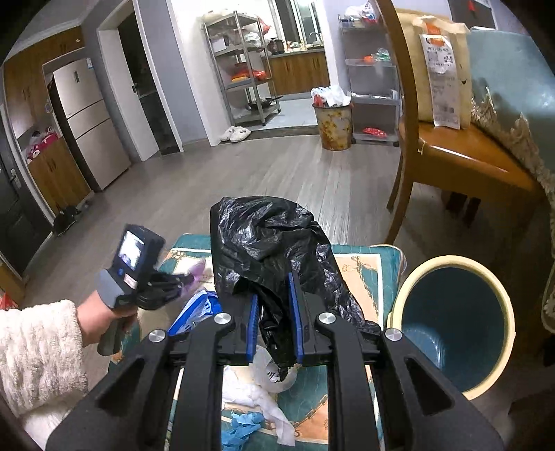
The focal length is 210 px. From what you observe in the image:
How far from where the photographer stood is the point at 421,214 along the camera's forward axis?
0.719 m

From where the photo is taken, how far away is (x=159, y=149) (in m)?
2.351

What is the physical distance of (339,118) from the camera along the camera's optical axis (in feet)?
3.579

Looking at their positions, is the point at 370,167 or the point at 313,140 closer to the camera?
the point at 370,167

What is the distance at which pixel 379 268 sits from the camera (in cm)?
34.9

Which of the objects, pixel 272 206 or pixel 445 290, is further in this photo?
pixel 445 290

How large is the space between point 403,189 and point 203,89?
1.846m

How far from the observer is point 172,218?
1.058 metres

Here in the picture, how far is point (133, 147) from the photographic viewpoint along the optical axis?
2070mm

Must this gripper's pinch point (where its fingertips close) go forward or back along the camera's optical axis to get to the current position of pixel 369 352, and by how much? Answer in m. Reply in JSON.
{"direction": "back", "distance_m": 0.065}

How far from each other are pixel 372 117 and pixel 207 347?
154.5cm

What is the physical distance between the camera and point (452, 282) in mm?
300

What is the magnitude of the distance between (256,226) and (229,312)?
0.246 feet

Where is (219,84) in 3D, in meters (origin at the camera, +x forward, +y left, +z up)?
(1.708, 0.548, 1.395)

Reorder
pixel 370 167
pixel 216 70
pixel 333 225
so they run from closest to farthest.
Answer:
pixel 333 225
pixel 370 167
pixel 216 70

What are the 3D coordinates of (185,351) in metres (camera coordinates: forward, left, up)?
(0.064, 0.033, -0.046)

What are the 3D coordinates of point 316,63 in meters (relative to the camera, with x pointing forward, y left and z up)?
(2.371, -0.599, 2.350)

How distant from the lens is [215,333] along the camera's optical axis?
70 mm

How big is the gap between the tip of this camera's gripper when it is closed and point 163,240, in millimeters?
212

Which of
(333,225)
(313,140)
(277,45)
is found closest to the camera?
(333,225)

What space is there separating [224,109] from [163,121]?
3.120ft

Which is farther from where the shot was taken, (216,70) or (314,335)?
(216,70)

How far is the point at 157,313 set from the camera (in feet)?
1.220

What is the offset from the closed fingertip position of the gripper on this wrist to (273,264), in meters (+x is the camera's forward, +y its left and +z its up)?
(0.008, 0.002, 0.012)

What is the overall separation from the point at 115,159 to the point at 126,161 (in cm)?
17.0

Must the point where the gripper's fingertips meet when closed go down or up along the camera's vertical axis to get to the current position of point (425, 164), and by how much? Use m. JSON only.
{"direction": "up", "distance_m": 0.158}

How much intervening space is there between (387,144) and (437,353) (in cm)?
128.8
